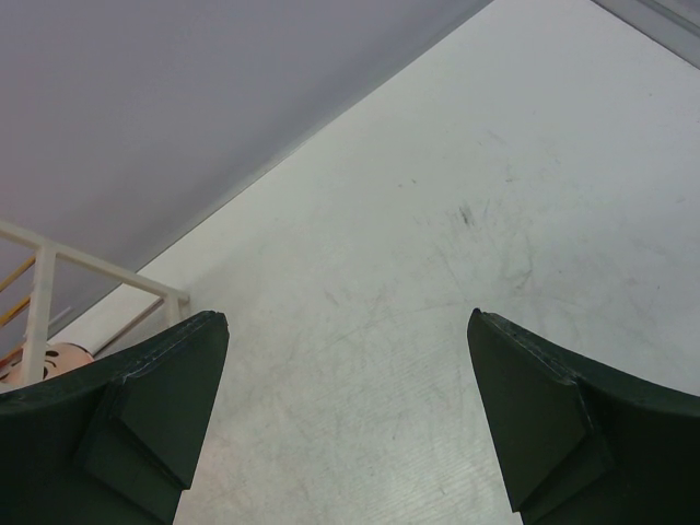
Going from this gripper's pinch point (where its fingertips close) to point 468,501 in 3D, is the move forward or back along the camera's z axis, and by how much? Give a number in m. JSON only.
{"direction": "forward", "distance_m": 0.180}

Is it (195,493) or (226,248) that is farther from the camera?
(226,248)

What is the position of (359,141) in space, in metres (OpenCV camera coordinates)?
(0.015, -0.152, 0.550)

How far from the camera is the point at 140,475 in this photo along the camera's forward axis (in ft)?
0.306

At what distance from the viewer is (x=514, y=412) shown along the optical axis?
10.9 centimetres

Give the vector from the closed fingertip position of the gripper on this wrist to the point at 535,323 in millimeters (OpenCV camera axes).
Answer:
(159, 33, 207)

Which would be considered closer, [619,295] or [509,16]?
[619,295]

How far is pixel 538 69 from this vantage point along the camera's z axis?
45.4cm

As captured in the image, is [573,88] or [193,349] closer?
[193,349]

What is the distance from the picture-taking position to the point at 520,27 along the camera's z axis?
0.489 meters

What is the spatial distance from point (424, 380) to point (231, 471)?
0.235 m

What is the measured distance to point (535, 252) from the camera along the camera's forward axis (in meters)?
0.380

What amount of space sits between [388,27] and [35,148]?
471mm

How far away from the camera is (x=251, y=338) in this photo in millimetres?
514

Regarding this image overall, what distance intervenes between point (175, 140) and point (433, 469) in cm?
50.7

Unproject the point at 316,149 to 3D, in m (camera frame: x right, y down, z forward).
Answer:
(-0.042, -0.152, 0.588)

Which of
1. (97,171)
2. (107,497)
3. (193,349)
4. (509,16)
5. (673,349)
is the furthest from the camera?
(97,171)

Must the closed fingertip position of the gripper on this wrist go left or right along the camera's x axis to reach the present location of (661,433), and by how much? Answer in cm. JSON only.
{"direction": "right", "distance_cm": 4.5}

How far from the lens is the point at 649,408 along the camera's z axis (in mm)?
62

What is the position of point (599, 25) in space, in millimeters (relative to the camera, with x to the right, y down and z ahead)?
(259, -242, 437)

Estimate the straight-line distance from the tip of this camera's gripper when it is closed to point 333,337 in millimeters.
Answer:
312

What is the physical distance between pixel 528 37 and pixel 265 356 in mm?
466

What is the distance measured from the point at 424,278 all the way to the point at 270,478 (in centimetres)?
25.1

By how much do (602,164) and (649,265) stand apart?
0.335ft

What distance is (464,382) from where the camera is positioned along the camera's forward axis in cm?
36.7

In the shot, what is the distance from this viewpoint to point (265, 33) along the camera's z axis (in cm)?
51.2

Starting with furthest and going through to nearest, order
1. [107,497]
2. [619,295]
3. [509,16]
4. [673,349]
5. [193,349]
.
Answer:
[509,16] → [619,295] → [673,349] → [193,349] → [107,497]
